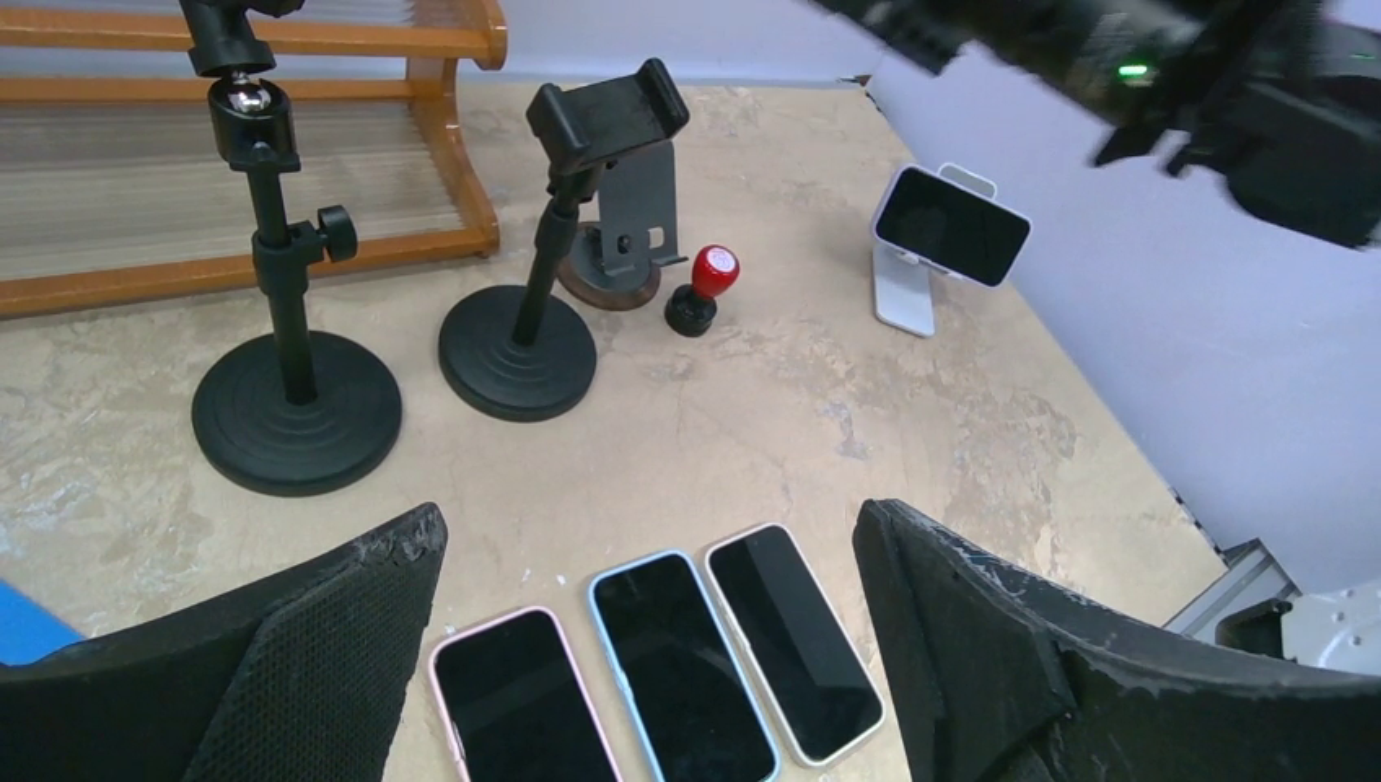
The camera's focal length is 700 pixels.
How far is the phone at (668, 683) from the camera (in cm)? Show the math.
Real size: about 7.4 cm
Opposite edges: (627, 700), (735, 657)
Size in the image = sqrt((735 - 627)^2 + (700 - 657)^2) = 116 px
Distance from the camera = focal length * real size / size in the image = 700 * 7.4 / 116 = 44.7 cm
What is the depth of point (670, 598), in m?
0.444
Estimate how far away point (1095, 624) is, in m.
0.083
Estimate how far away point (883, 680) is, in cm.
48.3
